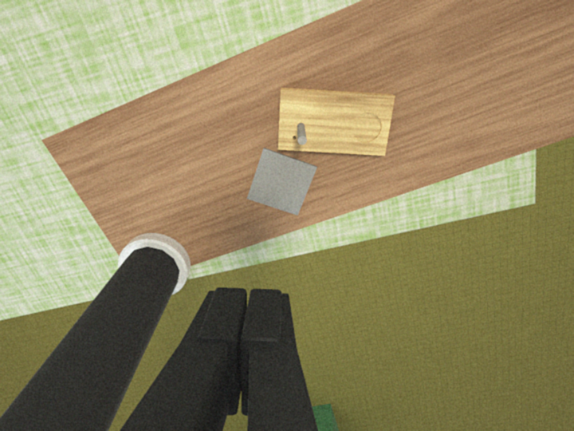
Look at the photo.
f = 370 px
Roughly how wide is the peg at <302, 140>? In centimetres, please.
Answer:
0.8 cm.
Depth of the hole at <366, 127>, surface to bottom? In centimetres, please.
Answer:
0.4 cm.
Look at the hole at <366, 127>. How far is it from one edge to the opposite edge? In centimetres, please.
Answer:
3.2 cm.
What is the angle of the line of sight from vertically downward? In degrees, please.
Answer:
25°.
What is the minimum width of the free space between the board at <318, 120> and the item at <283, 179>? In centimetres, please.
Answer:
0.7 cm.
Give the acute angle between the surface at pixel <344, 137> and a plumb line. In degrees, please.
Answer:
90°.
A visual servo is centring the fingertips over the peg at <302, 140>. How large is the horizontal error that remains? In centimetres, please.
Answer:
2.2 cm.
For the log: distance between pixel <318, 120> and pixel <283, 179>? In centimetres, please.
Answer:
8.2 cm.
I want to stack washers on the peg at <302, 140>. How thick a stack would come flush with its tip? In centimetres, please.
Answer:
6.5 cm.
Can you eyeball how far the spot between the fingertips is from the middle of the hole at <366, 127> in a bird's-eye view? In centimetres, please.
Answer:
9.4 cm.
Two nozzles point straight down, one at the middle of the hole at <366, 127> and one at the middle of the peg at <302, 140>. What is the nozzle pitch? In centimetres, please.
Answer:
7.1 cm.
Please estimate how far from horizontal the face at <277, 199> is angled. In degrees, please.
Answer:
0°.
